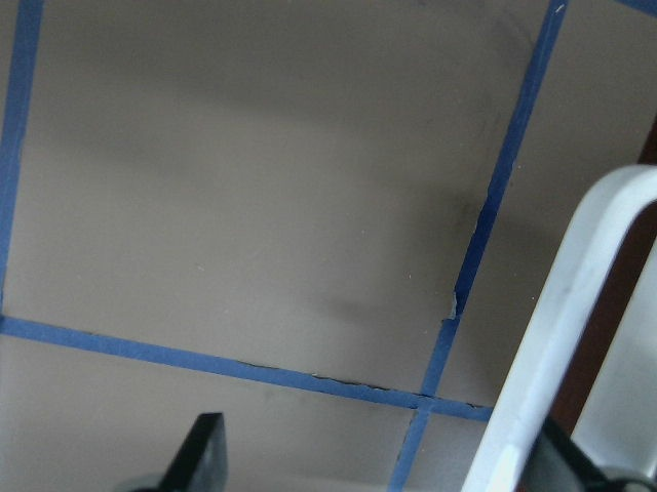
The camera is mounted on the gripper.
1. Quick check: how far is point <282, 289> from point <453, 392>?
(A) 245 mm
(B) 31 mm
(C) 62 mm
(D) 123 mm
(D)
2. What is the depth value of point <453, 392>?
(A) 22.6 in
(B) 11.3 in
(B)
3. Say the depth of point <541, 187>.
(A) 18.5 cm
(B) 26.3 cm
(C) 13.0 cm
(B)
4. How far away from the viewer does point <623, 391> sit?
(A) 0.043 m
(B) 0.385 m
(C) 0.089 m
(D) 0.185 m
(D)
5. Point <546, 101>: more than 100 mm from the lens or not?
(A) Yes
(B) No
(A)
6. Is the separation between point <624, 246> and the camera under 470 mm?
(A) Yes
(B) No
(A)
